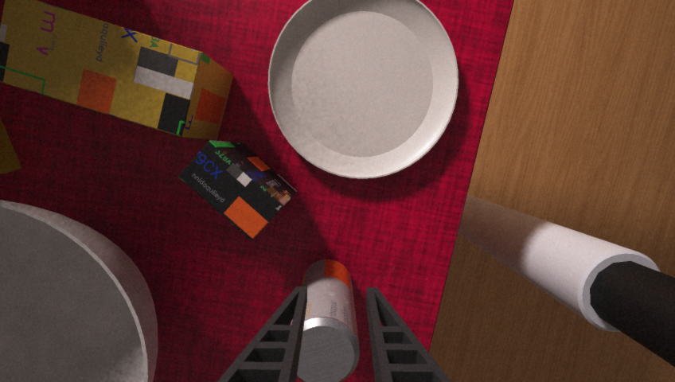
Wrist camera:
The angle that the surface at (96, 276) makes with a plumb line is 90 deg.
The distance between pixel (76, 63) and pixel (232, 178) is 0.15 m.
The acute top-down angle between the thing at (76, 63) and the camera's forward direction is 71 deg.
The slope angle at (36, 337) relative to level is 49 deg.
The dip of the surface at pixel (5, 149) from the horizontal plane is 90 deg.
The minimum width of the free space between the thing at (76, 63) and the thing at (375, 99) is 0.04 m.
